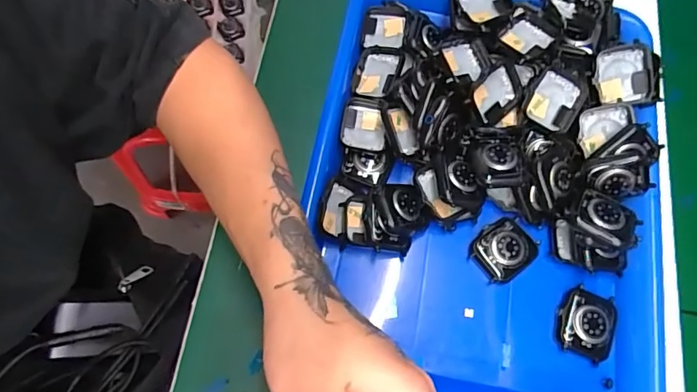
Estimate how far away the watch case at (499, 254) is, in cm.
33.2
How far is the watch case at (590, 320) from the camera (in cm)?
31.9
